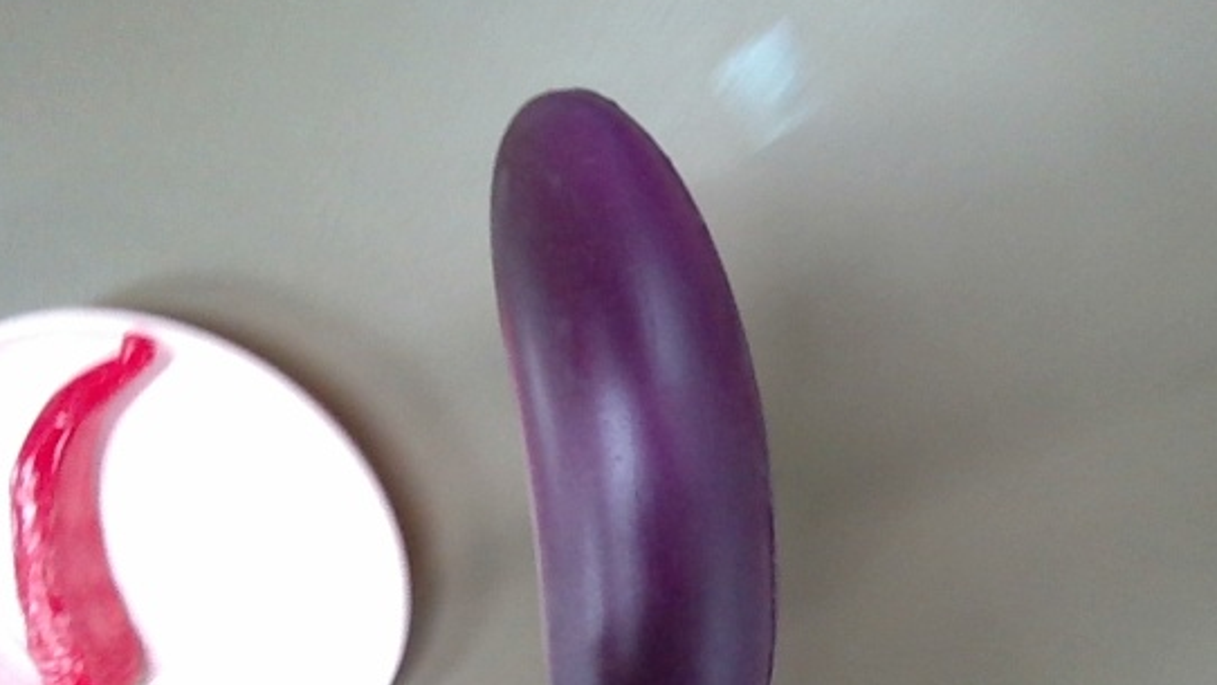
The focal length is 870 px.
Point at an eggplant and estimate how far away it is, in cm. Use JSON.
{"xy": [627, 353], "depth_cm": 12.8}
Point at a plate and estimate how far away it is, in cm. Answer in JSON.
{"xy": [248, 522], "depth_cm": 33.6}
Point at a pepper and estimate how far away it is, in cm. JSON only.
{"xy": [84, 645], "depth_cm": 33.4}
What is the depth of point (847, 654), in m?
0.353
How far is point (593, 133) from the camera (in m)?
0.136
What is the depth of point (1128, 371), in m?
0.312
